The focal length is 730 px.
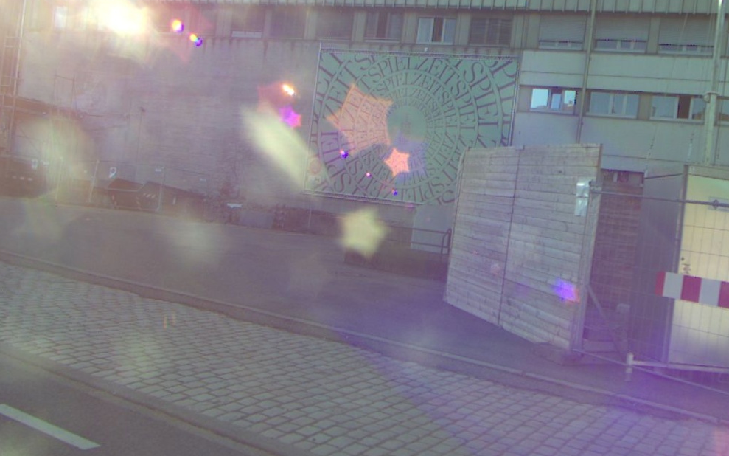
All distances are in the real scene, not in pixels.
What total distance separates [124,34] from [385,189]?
54.7ft

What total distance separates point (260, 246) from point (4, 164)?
65.7 feet

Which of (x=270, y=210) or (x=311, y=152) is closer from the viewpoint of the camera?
(x=270, y=210)

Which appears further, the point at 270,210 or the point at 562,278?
the point at 270,210

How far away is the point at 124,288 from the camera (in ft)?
35.5

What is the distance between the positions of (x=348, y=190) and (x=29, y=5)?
21.9m

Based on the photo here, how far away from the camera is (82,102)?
39.9 metres

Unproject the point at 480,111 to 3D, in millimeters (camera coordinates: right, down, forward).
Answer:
(4873, -4683, 29970)

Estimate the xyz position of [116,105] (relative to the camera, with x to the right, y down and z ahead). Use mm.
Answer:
(-12498, -5955, 38935)

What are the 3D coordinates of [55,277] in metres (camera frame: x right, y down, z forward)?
(-4.54, 0.71, 11.41)

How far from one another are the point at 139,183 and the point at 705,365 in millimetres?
30458

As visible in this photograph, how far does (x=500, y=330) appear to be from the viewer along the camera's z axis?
32.1 ft

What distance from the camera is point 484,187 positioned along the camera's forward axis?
439 inches

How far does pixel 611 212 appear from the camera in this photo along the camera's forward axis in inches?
573

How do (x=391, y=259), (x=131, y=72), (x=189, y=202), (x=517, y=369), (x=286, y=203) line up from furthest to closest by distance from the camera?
1. (x=131, y=72)
2. (x=189, y=202)
3. (x=286, y=203)
4. (x=391, y=259)
5. (x=517, y=369)

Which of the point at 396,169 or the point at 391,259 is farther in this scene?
the point at 396,169

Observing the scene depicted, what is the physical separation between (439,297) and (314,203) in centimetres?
2139

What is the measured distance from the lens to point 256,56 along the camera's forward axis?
35.2 metres

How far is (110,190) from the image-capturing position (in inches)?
1283

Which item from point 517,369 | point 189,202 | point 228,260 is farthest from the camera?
point 189,202

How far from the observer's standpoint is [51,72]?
40992 millimetres

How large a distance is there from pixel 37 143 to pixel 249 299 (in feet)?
114

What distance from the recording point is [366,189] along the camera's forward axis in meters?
32.2
